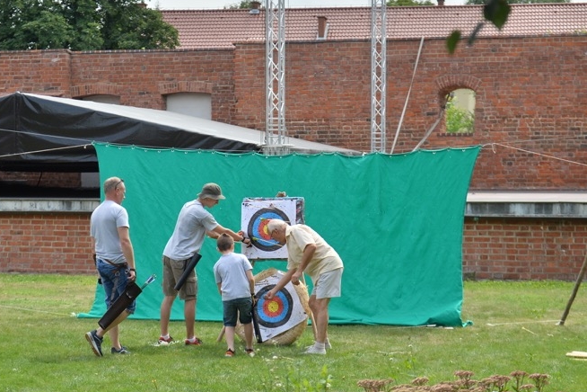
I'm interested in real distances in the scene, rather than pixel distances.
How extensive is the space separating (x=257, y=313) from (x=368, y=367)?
2077 mm

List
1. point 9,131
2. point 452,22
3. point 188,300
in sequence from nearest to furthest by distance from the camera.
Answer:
point 188,300
point 9,131
point 452,22

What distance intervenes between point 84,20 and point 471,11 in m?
14.6

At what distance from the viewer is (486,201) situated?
20071 mm

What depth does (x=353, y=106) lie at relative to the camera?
28771 mm

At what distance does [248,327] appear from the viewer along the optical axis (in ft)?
35.7

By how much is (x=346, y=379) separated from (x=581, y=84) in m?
20.2

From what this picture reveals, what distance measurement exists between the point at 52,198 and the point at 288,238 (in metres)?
11.1

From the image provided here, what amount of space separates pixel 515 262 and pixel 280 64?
640cm

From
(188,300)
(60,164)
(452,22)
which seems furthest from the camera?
(452,22)

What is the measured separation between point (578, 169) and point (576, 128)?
3.57 ft

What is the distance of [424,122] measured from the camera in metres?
28.7

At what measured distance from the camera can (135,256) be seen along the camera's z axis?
14.0 meters

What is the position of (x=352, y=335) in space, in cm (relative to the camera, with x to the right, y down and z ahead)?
(68, 162, 1246)

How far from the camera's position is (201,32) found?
46.0 metres

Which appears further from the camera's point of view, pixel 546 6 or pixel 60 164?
pixel 546 6

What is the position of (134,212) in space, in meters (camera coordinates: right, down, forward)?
(-2.13, 0.22, 14.23)

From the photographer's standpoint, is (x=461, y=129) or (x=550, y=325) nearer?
(x=550, y=325)

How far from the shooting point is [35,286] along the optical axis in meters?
18.5

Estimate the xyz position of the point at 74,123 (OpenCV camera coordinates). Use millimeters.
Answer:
(-4046, -1338, 19696)

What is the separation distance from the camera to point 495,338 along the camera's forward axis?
39.6ft

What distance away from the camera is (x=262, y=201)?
1374cm

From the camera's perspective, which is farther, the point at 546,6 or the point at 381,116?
the point at 546,6
